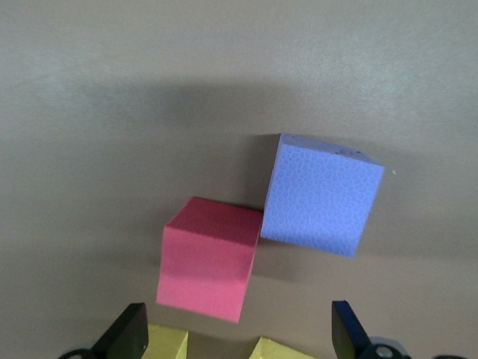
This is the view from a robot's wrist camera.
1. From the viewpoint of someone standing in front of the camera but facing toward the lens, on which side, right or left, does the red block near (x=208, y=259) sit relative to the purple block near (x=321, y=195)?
Right.
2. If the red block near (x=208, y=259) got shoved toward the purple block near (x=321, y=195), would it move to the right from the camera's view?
Yes.
